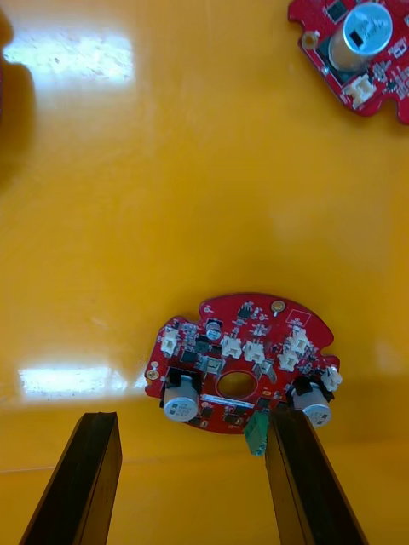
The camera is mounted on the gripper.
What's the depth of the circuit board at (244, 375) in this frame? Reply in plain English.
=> Looking through the camera, the circuit board at (244, 375) is about 6.6in away.
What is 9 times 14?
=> 126.
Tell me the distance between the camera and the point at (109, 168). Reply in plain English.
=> Measured from the camera, the point at (109, 168) is 5.5in away.
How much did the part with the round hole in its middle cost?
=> I can't tell that from the photo.
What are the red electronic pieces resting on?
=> A shiny yellow-orange surface.
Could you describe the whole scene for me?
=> Two dark gripper fingers reach in from the bottom of the view over a glossy yellow-orange surface. A red circuit board with white connectors and silver cylindrical components lies just beyond them, and part of a similar board shows in the top right corner. Bright light reflects off the surface on the left side.
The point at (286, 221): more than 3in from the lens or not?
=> yes
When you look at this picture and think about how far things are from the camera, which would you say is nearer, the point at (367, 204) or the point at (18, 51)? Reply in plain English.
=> Comparing the point at (367, 204) and the point at (18, 51), the smaller distance from the camera belongs to the point at (18, 51).
